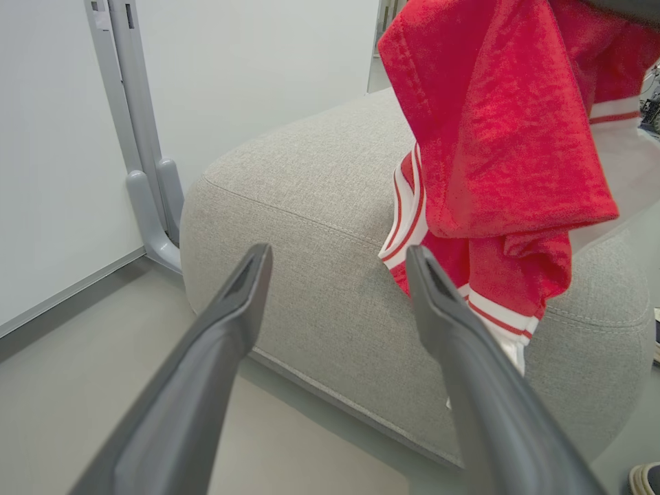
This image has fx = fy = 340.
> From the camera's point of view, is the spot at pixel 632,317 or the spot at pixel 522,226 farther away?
The spot at pixel 632,317.
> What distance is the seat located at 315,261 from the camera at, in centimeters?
34.5 cm.
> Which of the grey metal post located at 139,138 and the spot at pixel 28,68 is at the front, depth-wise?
The spot at pixel 28,68.
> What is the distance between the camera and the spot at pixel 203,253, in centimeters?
41.8 cm.
